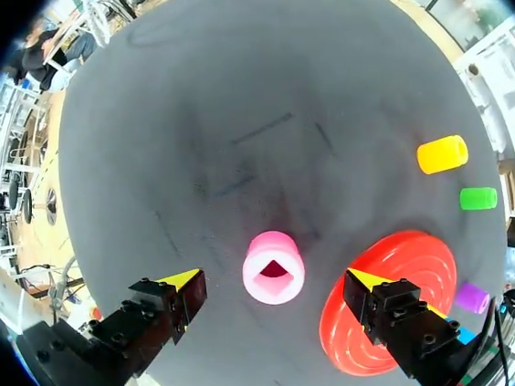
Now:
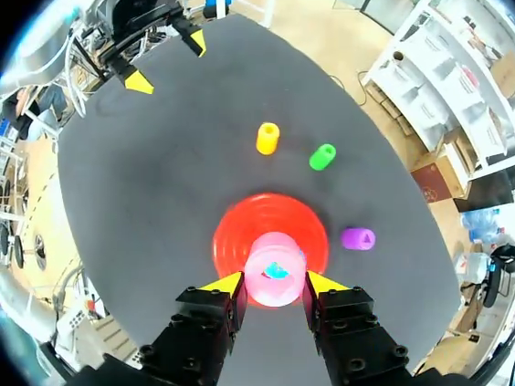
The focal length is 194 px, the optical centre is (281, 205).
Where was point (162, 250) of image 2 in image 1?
[232, 308]
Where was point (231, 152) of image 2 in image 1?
[388, 155]
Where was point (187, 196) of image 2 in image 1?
[302, 222]
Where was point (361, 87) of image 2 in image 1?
hidden
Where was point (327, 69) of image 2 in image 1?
hidden
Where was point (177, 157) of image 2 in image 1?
[285, 133]
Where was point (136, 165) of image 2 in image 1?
[184, 132]
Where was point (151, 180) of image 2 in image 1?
[217, 169]
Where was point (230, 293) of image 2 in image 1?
on the gripper
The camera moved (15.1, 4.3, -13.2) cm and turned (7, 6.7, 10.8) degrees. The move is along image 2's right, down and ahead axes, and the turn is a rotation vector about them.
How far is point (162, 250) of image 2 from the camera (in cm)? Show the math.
In image 1: (232, 308)
Lens distortion: too large to triangulate
Depth by eye ≈ 26.4 cm
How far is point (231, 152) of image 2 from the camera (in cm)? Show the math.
In image 1: (388, 155)
Lens distortion: too large to triangulate
Depth by eye ≈ 30.0 cm
